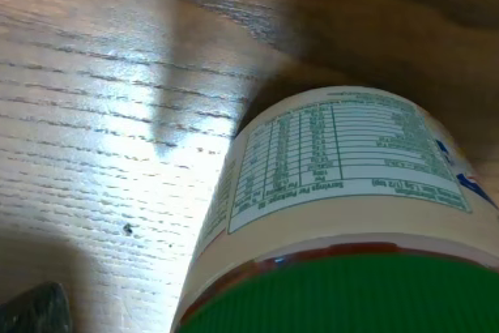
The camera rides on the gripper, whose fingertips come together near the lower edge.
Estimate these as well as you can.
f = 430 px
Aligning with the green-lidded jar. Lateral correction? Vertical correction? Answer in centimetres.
It needs 1.3 cm to the right and 3.2 cm up.

